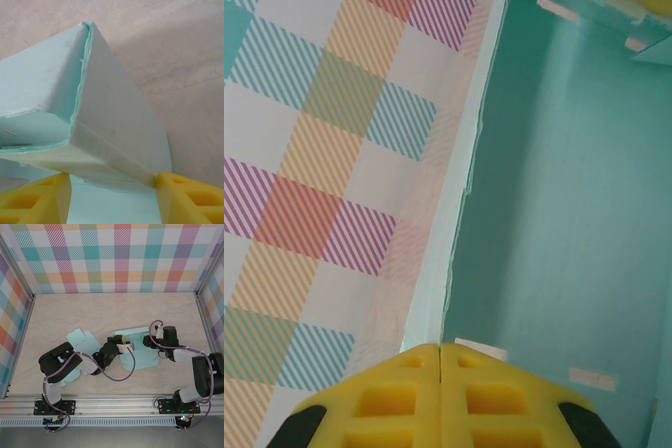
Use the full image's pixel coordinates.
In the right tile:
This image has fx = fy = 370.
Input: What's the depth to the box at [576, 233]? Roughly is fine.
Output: 12 centimetres
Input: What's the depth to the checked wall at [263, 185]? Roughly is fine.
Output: 46 centimetres
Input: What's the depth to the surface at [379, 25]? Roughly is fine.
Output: 51 centimetres
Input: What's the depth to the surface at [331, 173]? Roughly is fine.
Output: 49 centimetres
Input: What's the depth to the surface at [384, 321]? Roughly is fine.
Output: 42 centimetres
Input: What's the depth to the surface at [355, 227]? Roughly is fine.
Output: 51 centimetres
